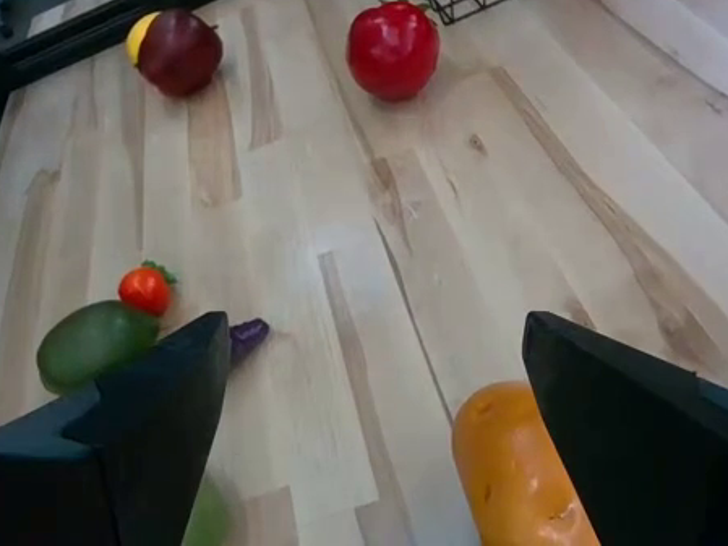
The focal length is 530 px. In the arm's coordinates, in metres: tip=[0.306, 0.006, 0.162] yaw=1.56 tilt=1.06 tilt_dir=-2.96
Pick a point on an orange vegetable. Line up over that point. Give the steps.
Orange vegetable: pixel (527, 511)
Where the gripper would land: (473, 489)
Gap right in the image: about 0.018 m
Gap up in the image: about -0.011 m
Image right, in the arm's axes = (cos(yaw), sin(yaw)) = (cos(1.56), sin(1.56)) = (0.011, 1.000)
Image up, in the arm's axes = (-sin(yaw), cos(yaw)) = (-1.000, 0.011)
Move = gap right * image right + gap up * image up = 0.018 * (0.011, 1.000) + (-0.011) * (-1.000, 0.011) = (0.011, 0.018) m
Goal = tip + move = (0.306, 0.006) + (0.011, 0.018) = (0.317, 0.024) m
Distance to move = sqrt(0.011^2 + 0.018^2) = 0.021 m
Lined up already (within 0.02 m)? 0.021 >= 0.02, so no
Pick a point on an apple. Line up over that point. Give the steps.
Apple: pixel (174, 46)
Where the gripper would land: (473, 489)
Gap right in the image: about -0.202 m
Gap up in the image: about 0.376 m
Image right, in the arm's axes = (cos(yaw), sin(yaw)) = (cos(1.56), sin(1.56)) = (0.011, 1.000)
Image up, in the arm's axes = (-sin(yaw), cos(yaw)) = (-1.000, 0.011)
Move = gap right * image right + gap up * image up = -0.202 * (0.011, 1.000) + 0.376 * (-1.000, 0.011) = (-0.378, -0.198) m
Goal = tip + move = (0.306, 0.006) + (-0.378, -0.198) = (-0.072, -0.192) m
Distance to move = sqrt((-0.378)^2 + (-0.198)^2) = 0.427 m
Lined up already (within 0.02 m)? 0.427 >= 0.02, so no
